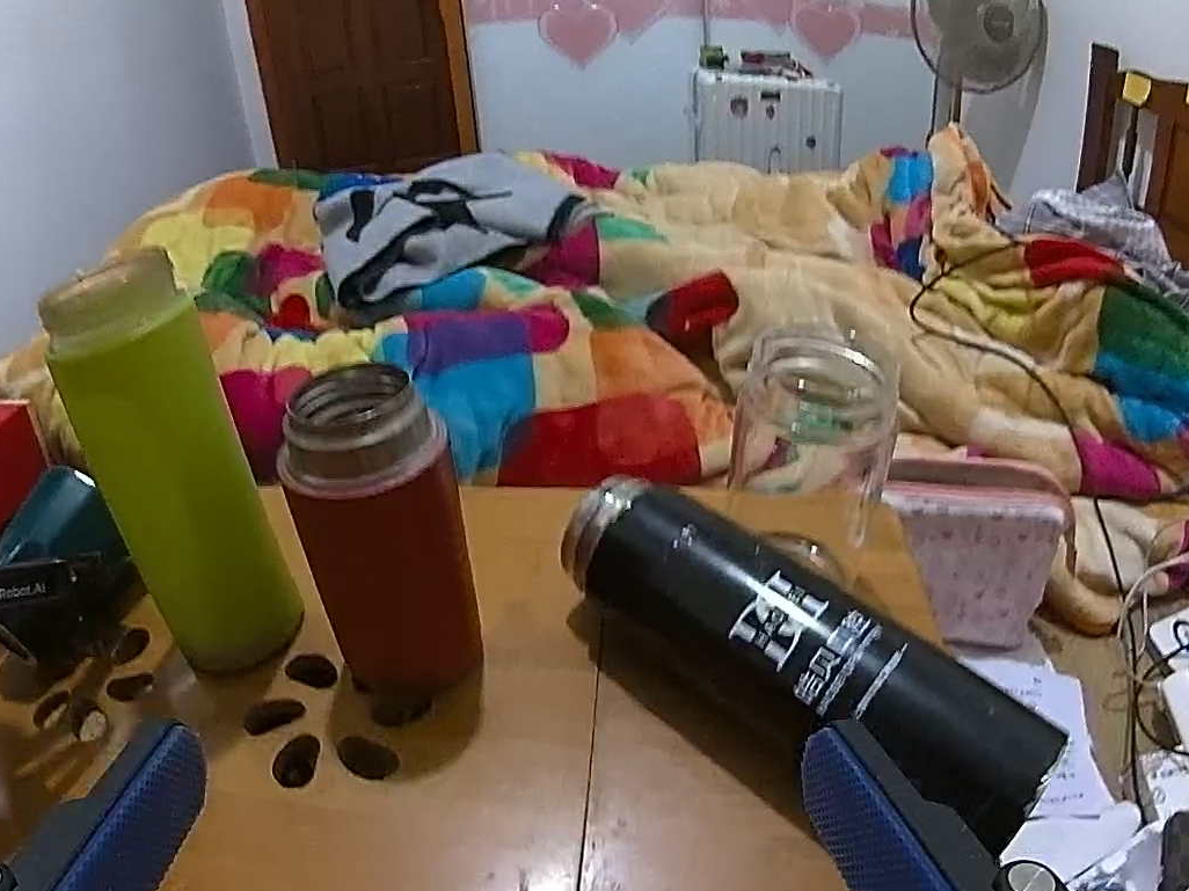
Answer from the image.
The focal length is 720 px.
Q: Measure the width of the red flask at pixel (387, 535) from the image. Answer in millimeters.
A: Roughly 58 millimeters
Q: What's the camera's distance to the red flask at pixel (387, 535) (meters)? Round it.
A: Roughly 0.23 meters
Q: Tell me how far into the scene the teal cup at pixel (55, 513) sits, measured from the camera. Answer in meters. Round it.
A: Roughly 0.31 meters
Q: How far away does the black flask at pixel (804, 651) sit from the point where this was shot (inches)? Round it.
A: Roughly 9 inches
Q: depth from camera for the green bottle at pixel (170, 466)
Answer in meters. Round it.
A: Roughly 0.25 meters
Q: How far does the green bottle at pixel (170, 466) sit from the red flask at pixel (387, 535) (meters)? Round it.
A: Roughly 0.09 meters
